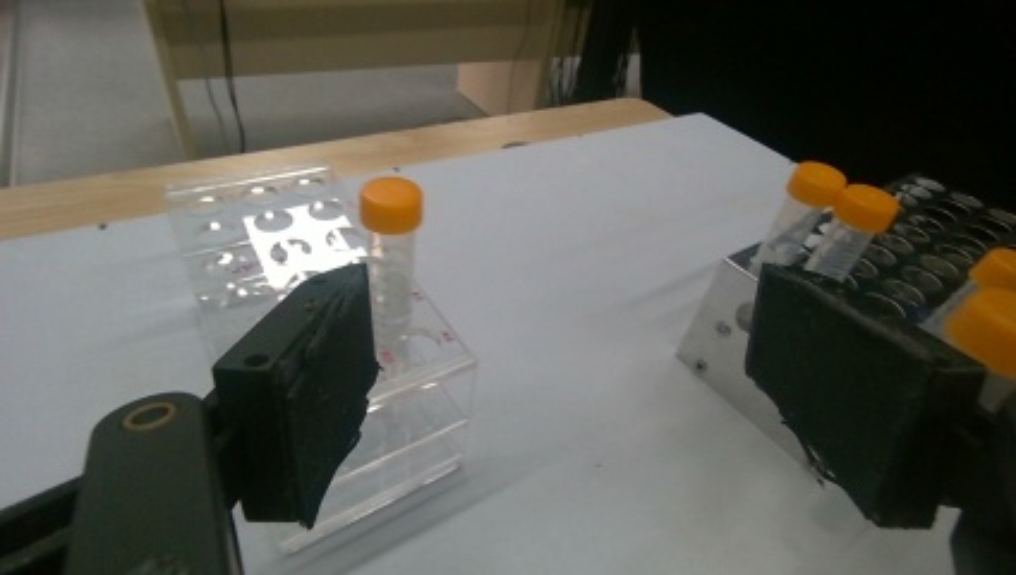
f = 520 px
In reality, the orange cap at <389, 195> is 2cm wide.
